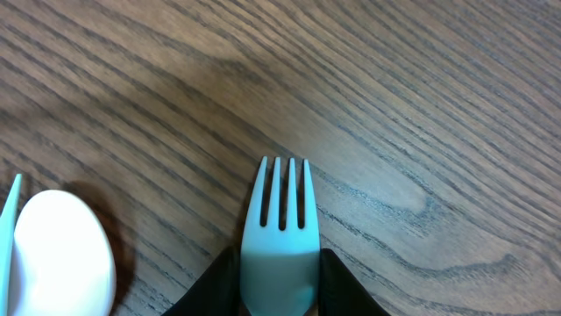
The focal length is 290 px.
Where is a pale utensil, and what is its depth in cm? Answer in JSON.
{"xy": [279, 259], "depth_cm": 9.0}
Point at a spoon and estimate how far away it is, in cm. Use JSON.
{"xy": [63, 263], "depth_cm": 8.6}
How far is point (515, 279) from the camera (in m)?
0.10
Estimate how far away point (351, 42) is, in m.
0.11
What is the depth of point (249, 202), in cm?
10.0
